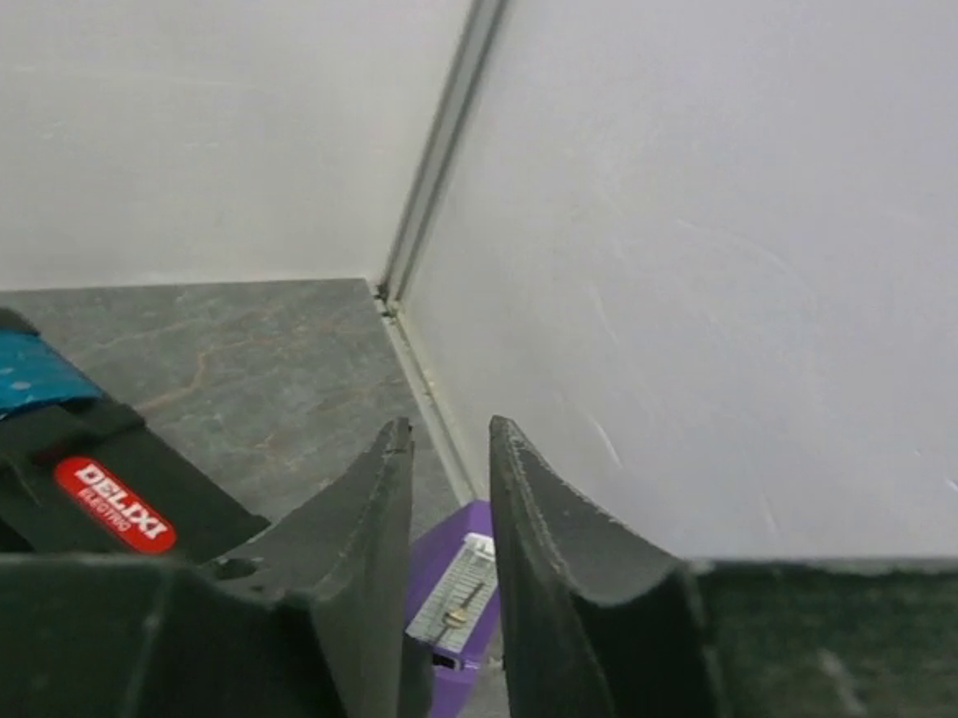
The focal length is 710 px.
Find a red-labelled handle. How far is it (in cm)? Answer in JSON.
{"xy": [114, 502], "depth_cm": 37.9}
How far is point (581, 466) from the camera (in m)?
0.611
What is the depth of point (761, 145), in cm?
43.5
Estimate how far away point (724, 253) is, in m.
0.466
